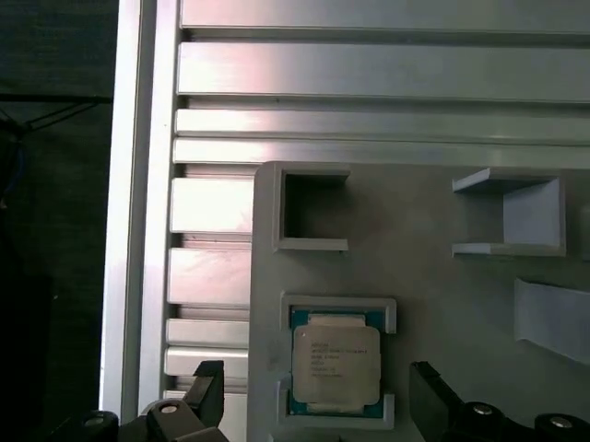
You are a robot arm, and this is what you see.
Estimate depth: the cpu near <336, 364>. -> 17.8 centimetres
Estimate the extra distance from the camera to the spot at pixel <369, 26> compared with the spot at pixel <373, 420>. -> 2.7 centimetres
Along the viewing direction, how far away is the spot at pixel <247, 280>? -> 20.4 centimetres
distance from camera to the spot at pixel <179, 141>? -> 20.9 centimetres
Estimate how far the spot at pixel <247, 280> lies from the cpu near <336, 364> in the physical scene. -> 6.5 centimetres
What is the true 3D distance from the spot at pixel <42, 197> to the spot at pixel <373, 420>? -> 119.1 centimetres
